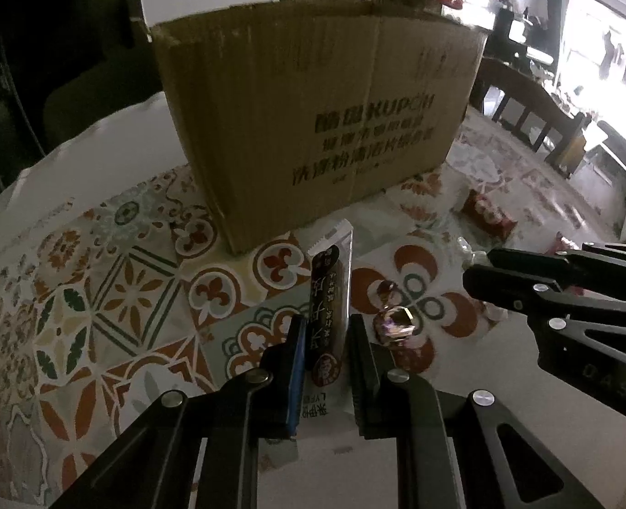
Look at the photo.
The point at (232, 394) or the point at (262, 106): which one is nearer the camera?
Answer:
point at (232, 394)
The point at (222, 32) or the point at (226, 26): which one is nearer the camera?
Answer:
point at (222, 32)
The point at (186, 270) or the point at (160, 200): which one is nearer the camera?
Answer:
point at (186, 270)
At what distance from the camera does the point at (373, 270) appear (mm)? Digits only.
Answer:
195
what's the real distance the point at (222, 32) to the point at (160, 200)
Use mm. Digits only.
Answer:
199
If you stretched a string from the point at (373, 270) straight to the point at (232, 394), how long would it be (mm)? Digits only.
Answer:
145
